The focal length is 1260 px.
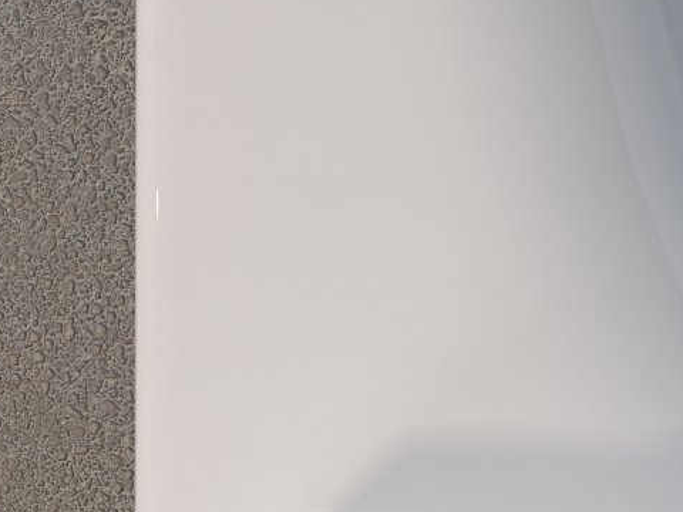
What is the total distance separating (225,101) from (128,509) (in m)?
0.57

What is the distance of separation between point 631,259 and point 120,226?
0.57 meters

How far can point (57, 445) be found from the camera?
38.0 inches

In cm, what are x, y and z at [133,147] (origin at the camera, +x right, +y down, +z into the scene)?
(-16, -8, 97)

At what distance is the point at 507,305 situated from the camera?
454mm

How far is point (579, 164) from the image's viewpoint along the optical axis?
1.53ft

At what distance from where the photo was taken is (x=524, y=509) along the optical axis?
45 cm

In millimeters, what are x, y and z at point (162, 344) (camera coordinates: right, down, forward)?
(-64, 32, 457)

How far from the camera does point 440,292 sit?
454 mm

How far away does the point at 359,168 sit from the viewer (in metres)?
0.46

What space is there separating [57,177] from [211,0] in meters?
0.54

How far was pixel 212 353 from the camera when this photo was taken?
18.0 inches

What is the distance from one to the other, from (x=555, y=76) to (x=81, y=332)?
58cm

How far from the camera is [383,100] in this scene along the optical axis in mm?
457

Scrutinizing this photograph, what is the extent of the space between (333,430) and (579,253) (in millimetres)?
111

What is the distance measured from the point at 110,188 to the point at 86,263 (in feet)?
0.20

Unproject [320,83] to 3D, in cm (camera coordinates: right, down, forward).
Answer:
(-1, -6, 46)

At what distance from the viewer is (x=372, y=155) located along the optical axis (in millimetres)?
456

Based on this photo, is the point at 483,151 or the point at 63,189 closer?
the point at 483,151

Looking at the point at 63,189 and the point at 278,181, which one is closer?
the point at 278,181
